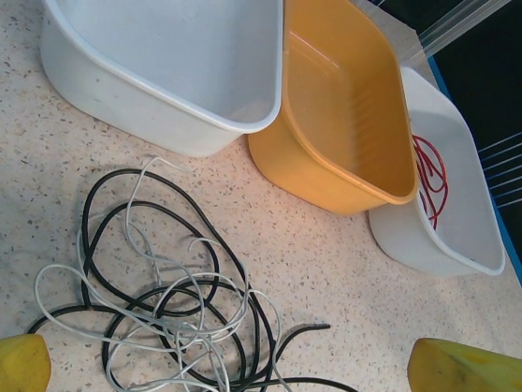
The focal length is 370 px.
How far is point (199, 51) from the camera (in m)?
0.33
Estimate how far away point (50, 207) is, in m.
0.21
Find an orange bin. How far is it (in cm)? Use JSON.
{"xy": [336, 149], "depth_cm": 39.4}
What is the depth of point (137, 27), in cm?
29.5
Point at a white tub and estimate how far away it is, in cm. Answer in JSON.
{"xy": [181, 74], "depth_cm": 30.5}
